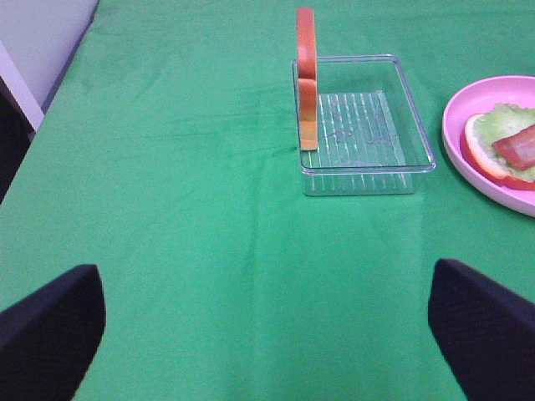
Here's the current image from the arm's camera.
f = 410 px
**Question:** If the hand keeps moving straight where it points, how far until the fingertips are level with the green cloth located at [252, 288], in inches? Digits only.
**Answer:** 8.7

